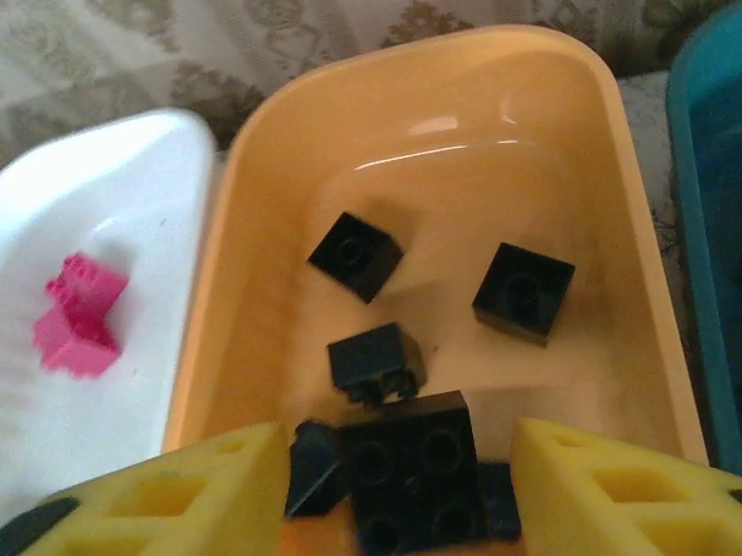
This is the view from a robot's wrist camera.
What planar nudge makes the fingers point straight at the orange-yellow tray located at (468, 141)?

Go 3.8 cm right and 2.4 cm up.

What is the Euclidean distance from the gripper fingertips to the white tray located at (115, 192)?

27.9 cm, roughly.

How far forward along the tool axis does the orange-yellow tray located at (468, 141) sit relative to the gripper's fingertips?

The orange-yellow tray located at (468, 141) is 18.0 cm ahead.

